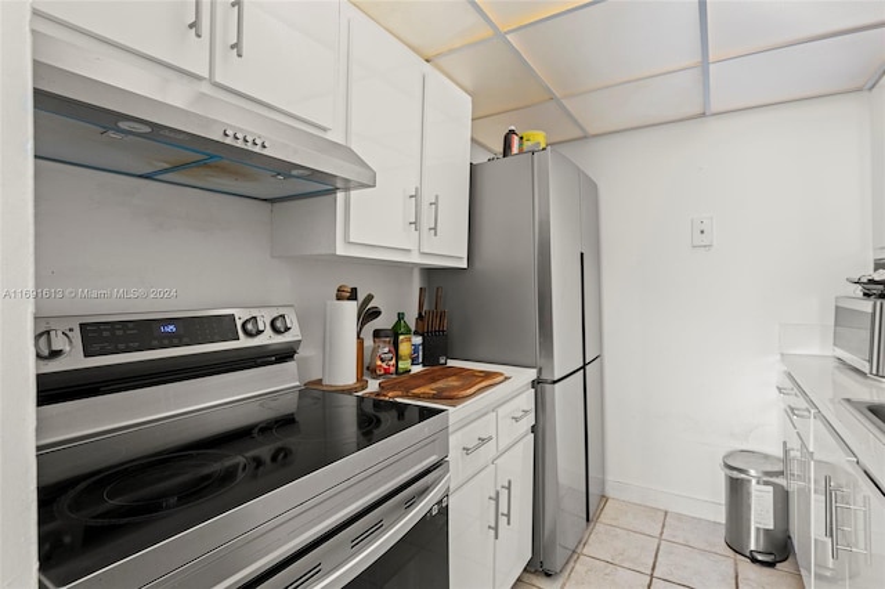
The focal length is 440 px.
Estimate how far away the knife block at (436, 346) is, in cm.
204.9
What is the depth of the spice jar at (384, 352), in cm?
177.3
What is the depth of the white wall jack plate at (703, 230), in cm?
246.9
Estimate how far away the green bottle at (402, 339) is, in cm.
185.6
